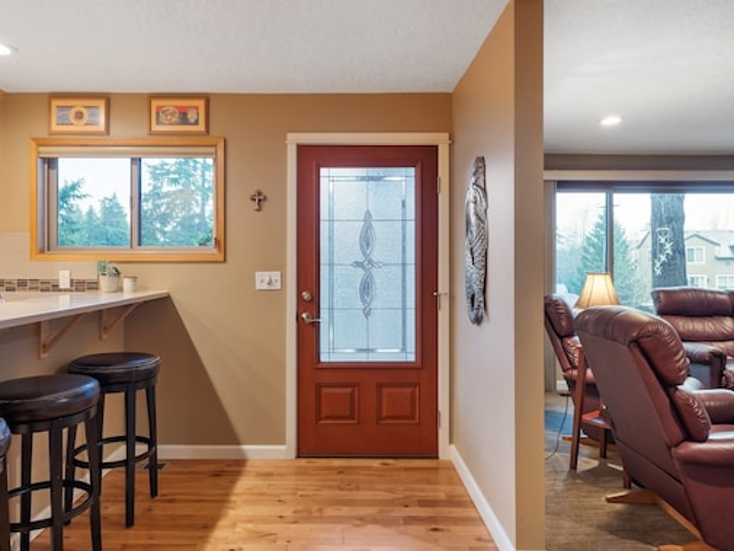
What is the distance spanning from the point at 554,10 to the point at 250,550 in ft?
9.23

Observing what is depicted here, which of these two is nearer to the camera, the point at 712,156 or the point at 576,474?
the point at 576,474

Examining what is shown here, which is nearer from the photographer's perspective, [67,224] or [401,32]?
[401,32]

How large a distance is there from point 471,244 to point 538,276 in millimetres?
594

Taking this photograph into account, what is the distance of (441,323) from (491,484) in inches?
43.3

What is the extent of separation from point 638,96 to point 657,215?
216 centimetres

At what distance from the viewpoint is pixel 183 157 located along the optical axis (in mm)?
3202

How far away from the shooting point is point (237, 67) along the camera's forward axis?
2.78m

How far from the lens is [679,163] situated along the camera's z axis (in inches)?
202

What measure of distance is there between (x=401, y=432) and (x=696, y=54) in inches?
112

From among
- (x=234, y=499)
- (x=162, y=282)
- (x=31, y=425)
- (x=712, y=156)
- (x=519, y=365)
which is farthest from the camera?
(x=712, y=156)

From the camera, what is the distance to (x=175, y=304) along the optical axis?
3.18 meters

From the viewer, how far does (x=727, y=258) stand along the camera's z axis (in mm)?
5247

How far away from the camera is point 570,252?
5.25 metres

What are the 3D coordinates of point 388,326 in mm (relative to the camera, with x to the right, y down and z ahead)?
(143, 342, 3270)

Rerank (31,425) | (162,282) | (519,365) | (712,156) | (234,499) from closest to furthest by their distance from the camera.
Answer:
(31,425), (519,365), (234,499), (162,282), (712,156)

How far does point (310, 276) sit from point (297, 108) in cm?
113

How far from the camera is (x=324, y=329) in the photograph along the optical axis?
10.7ft

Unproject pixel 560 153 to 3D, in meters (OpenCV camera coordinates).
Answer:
(2.02, -1.28, 5.13)

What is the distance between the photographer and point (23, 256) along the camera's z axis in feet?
10.1

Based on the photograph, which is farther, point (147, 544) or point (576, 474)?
point (576, 474)

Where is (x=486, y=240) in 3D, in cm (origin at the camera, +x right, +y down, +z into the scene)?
(59, -18, 244)

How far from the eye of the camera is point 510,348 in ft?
7.01
